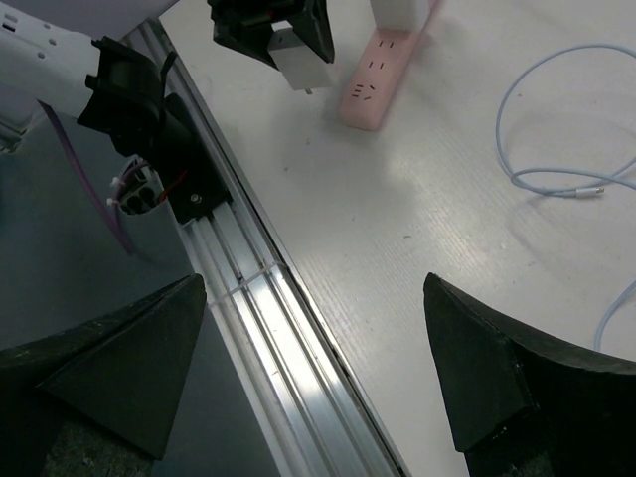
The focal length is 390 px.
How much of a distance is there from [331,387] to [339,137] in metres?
0.260

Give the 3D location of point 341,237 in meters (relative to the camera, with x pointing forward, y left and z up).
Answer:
(0.395, -0.016, -0.001)

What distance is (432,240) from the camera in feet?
1.190

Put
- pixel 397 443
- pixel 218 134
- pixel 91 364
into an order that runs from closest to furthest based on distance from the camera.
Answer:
pixel 91 364, pixel 397 443, pixel 218 134

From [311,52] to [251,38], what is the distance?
56 mm

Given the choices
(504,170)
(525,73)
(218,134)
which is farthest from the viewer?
(218,134)

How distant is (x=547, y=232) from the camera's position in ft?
1.089

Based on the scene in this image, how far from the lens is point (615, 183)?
1.071 ft

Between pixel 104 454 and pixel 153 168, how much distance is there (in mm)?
441

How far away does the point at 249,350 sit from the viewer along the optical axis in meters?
0.384

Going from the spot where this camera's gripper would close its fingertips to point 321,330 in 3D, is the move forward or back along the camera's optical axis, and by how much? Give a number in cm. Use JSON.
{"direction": "forward", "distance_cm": 22.1}

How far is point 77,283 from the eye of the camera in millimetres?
490

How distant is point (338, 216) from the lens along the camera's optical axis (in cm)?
40.4

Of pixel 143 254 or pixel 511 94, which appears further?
pixel 143 254

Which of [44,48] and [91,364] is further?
[44,48]

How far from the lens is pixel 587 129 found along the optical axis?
34.8 cm

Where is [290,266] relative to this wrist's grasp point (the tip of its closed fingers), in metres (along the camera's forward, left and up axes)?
(0.253, 0.031, -0.013)

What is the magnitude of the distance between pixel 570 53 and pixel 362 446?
416 mm

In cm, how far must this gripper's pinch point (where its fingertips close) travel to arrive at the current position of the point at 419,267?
22.9

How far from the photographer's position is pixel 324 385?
35.0 cm

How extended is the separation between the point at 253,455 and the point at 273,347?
96 mm

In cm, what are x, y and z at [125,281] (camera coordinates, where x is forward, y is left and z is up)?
(46.4, 23.9, -5.4)

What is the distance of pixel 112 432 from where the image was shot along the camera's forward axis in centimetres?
8.7

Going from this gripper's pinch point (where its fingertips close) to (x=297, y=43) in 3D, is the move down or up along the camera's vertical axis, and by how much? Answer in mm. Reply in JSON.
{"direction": "up", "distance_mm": 198}

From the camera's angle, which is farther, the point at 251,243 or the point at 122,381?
the point at 251,243

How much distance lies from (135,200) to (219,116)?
0.498ft

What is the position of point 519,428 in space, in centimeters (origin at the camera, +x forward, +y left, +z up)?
(7.4, -3.7, -3.7)
